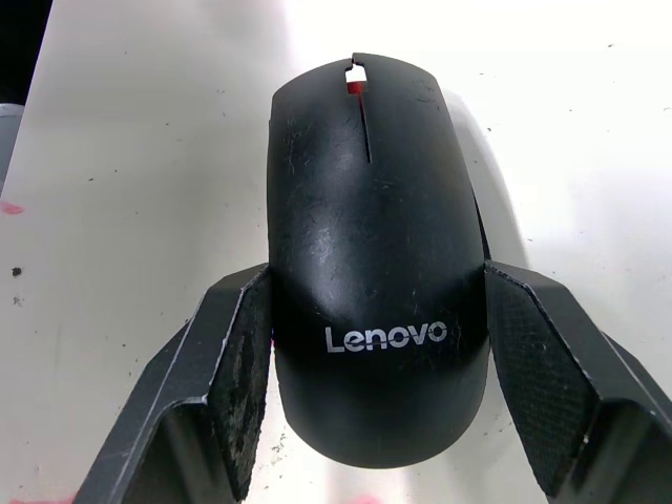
For the spot at pixel [334, 316] versus the spot at pixel [248, 122], the deeper object is the spot at pixel [248, 122].
The depth of the mouse cover seen at [373, 253] is 0.088 metres.
Of the spot at pixel [454, 269] and the spot at pixel [604, 45], the one nearer the lens is the spot at pixel [454, 269].
From the spot at pixel [468, 226] to the mouse cover seen at [373, 253] it is 0.028 metres.
The camera depth at the spot at pixel [282, 138] is 0.112 metres.
